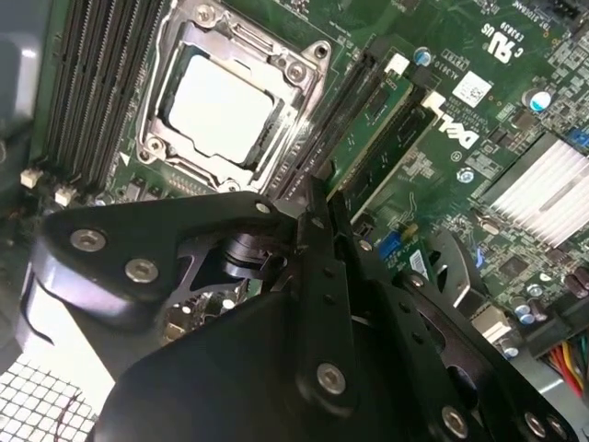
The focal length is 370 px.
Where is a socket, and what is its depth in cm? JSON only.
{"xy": [222, 102], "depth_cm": 17.3}
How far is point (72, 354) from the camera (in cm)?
7.2
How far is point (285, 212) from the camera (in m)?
0.135
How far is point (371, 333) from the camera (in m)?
0.093
